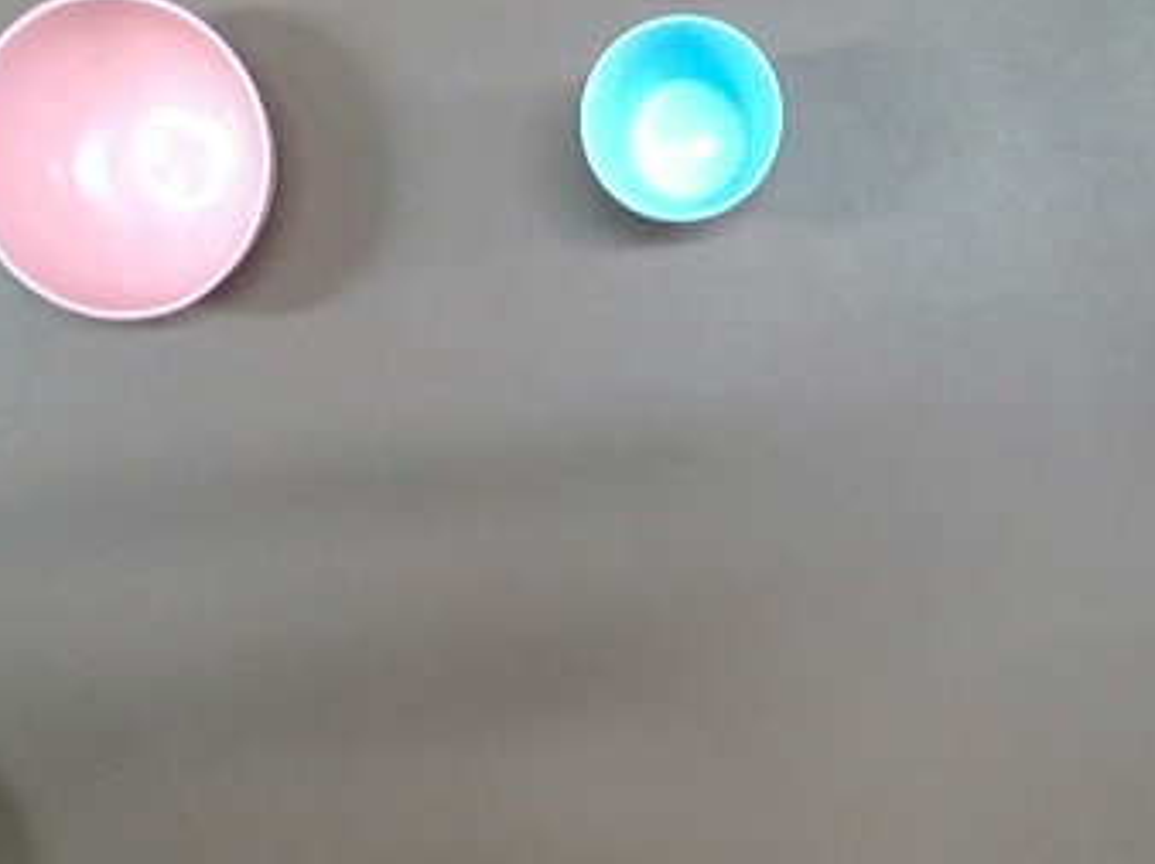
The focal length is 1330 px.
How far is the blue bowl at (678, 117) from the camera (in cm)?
53.8
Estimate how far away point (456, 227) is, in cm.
59.6
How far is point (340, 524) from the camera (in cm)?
62.0
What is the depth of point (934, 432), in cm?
59.1
